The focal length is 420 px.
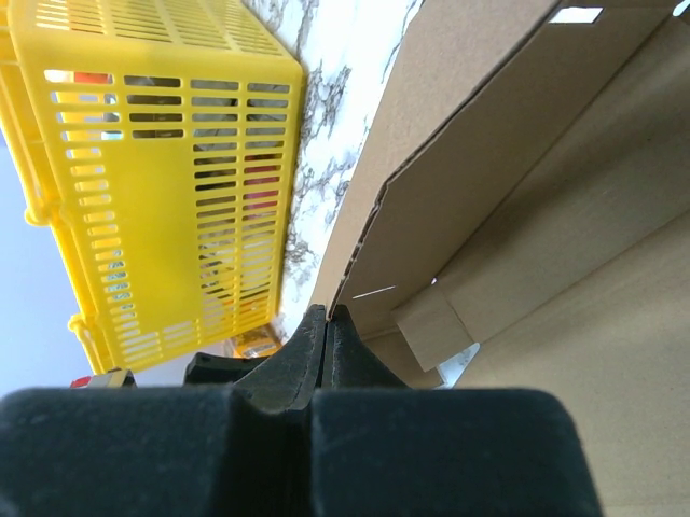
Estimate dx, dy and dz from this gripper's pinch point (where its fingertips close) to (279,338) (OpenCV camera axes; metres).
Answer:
(-0.099, 0.101, 0.506)

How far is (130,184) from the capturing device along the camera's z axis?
14.82 inches

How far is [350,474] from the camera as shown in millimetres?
30

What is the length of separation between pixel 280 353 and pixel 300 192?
386 mm

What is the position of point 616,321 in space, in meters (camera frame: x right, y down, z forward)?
(0.099, 0.022, 0.154)

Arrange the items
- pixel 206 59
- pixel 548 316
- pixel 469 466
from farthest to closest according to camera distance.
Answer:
pixel 206 59 → pixel 548 316 → pixel 469 466

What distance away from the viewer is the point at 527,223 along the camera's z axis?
0.577 feet

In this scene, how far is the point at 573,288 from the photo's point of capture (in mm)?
168

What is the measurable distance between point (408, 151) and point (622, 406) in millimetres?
126

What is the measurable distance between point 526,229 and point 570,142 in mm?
39

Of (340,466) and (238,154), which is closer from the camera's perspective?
(340,466)

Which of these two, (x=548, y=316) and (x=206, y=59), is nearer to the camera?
(x=548, y=316)

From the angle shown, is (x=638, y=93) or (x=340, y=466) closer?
(x=340, y=466)

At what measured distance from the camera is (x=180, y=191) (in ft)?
1.338

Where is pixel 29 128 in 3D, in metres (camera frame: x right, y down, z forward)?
(-0.230, -0.096, 0.302)

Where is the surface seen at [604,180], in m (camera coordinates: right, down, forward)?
(0.091, -0.029, 0.149)

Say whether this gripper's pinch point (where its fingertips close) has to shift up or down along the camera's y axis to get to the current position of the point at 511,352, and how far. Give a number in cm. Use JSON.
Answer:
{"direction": "down", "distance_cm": 2.4}

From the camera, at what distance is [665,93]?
0.133m

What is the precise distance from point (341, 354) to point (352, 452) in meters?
0.068

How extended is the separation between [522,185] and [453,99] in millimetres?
87

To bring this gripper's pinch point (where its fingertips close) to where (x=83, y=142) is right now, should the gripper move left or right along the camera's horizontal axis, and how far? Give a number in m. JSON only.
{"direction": "left", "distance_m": 0.203}

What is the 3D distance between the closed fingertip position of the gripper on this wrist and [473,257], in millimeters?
88

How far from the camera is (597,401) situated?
0.527 feet

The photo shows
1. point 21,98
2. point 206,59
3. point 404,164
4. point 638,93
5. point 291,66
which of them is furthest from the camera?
point 291,66

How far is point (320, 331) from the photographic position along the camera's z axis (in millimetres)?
117

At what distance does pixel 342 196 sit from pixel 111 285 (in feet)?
0.846

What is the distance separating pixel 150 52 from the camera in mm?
320
